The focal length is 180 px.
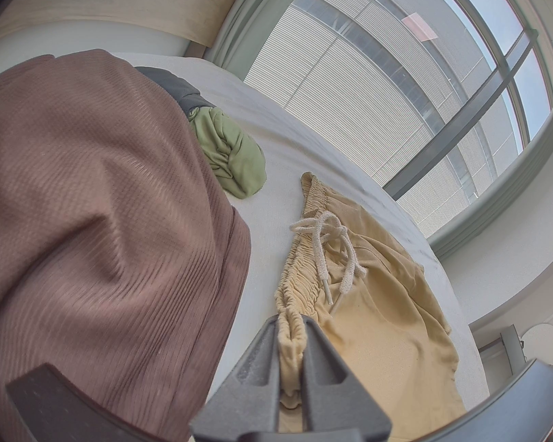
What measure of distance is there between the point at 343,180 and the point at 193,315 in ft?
1.691

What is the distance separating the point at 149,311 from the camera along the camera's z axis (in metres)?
0.064

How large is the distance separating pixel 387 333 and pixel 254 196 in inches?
8.68

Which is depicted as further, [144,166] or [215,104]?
[215,104]

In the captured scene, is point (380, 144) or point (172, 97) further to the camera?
point (380, 144)

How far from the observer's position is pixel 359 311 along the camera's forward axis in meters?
0.154

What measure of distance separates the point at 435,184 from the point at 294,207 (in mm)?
1588

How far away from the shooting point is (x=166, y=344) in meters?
0.069

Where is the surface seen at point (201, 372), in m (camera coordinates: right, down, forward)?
(-0.043, 0.083, 0.074)

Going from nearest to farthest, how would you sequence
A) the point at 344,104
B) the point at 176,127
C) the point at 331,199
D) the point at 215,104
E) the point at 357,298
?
the point at 176,127 → the point at 357,298 → the point at 331,199 → the point at 215,104 → the point at 344,104

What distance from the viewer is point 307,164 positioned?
388 millimetres

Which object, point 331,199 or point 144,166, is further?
point 331,199

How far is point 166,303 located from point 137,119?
0.124m

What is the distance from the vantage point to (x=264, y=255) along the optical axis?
0.163 m

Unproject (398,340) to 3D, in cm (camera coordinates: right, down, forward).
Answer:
(13.9, 13.7, 14.9)

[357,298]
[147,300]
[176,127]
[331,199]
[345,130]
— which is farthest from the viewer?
[345,130]

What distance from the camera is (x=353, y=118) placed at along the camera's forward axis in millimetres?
1026

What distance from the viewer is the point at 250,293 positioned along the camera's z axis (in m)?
0.130

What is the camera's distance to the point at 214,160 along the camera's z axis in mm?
178

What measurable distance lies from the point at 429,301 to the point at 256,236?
296mm

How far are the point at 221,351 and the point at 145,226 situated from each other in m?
0.084

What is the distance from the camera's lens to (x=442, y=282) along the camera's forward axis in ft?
2.016

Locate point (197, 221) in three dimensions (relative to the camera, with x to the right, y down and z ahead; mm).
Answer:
(-52, 0, 111)
